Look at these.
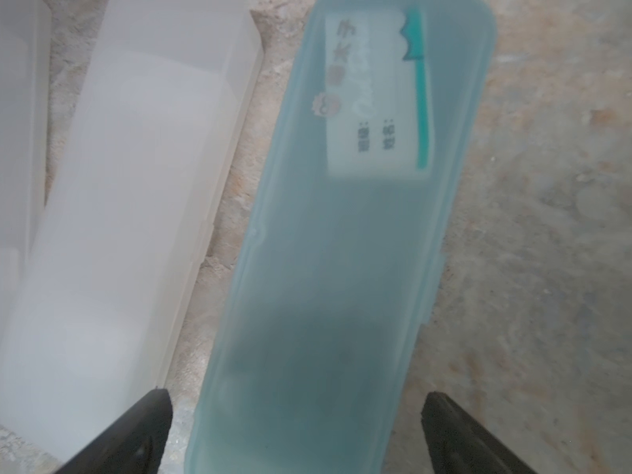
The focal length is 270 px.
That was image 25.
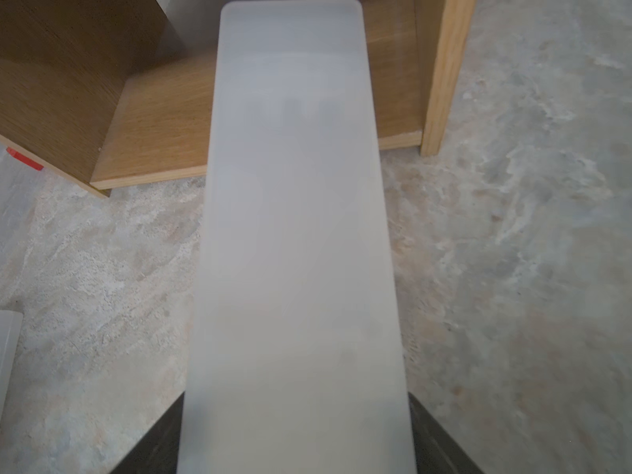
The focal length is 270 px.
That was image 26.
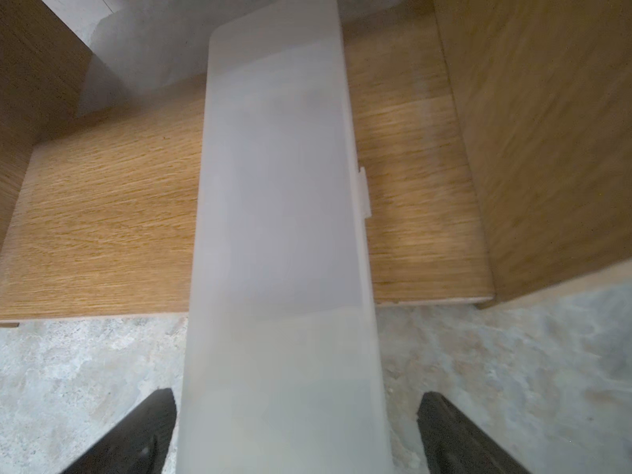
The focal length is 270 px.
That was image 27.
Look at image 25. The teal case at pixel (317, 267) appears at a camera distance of 111 mm.
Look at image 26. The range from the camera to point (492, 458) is 131 mm.
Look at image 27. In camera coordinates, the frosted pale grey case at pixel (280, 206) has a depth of 109 mm.
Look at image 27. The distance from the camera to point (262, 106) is 126 mm.
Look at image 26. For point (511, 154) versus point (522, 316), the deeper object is point (511, 154).
